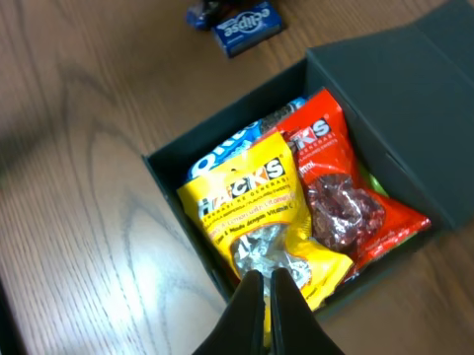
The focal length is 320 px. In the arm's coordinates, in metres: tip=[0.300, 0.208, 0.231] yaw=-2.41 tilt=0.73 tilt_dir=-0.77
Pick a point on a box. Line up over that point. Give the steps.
Box: at (455, 106)
Spot straight below the gripper: (279, 280)
Gap right in the picture ≈ 0.186 m
Gap up in the picture ≈ 0.173 m
Picture right, in the arm's axes = (cos(yaw), sin(yaw)) = (cos(-2.41), sin(-2.41)) = (-0.744, -0.668)
Picture up, in the arm's axes = (-sin(yaw), cos(yaw)) = (0.668, -0.744)
Move = gap right * picture right + gap up * picture up = 0.186 * (-0.744, -0.668) + 0.173 * (0.668, -0.744) = (-0.023, -0.253) m
New position = tip + move = (0.300, 0.208) + (-0.023, -0.253) = (0.277, -0.045) m
Distance to move = sqrt((-0.023)^2 + (-0.253)^2) = 0.254 m
Lined up already (within 0.02 m)? 0.254 >= 0.02, so no
